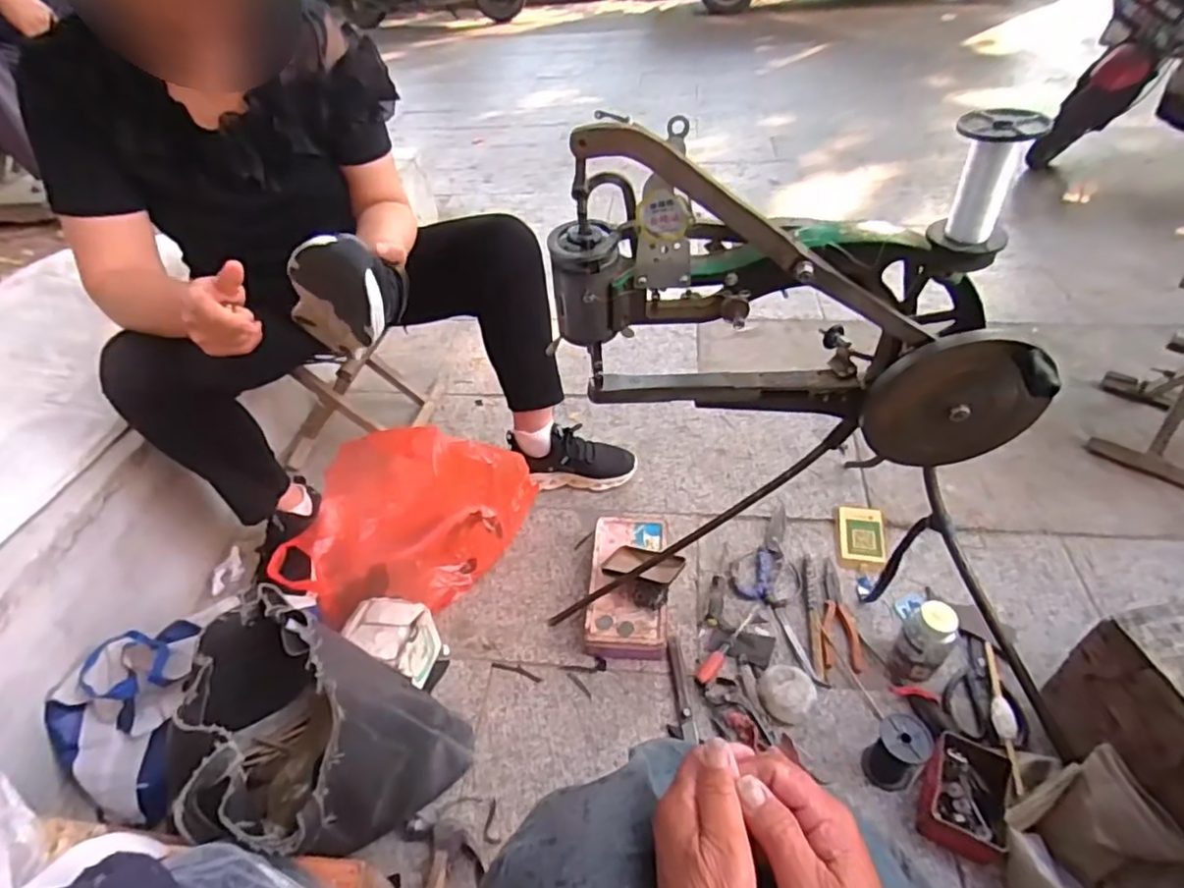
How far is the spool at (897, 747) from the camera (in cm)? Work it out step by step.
Edges: (917, 718), (878, 787)
Real size ~ 9.5 cm
Apparent size = sqrt((917 - 878)**2 + (787 - 718)**2) = 79 px
Focal length ~ 630 px
Depth = focal length * real size / apparent size = 630 * 9.5 / 79 = 75.8 cm
